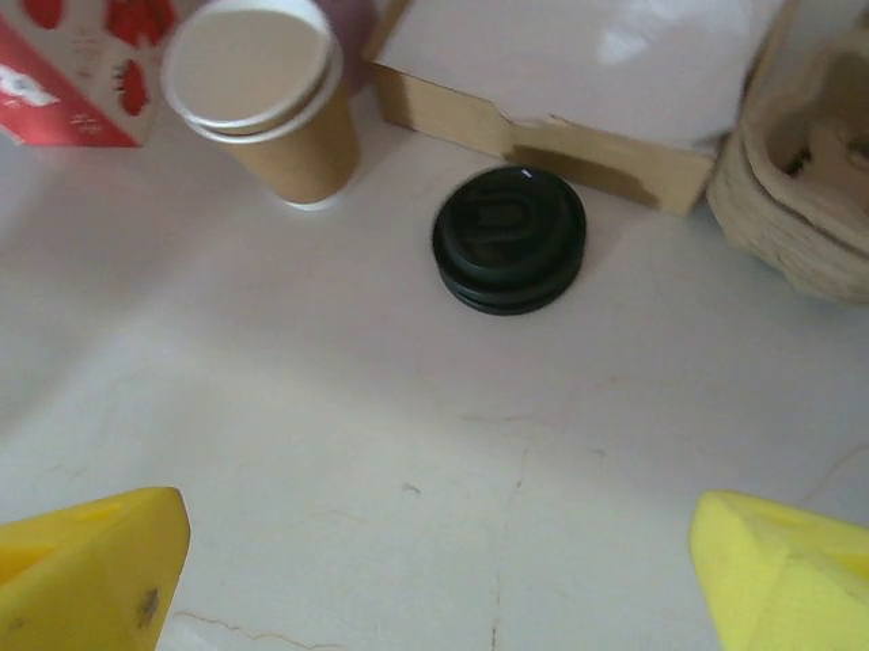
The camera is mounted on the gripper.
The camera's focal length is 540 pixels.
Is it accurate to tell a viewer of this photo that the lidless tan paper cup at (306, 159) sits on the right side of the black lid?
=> No.
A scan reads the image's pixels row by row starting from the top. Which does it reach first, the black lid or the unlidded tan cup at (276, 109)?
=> The unlidded tan cup.
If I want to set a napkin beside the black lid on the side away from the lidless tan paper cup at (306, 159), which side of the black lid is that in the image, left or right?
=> Right.
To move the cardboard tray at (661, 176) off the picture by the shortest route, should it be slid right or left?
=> Right.
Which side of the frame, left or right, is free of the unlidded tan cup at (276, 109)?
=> Right.
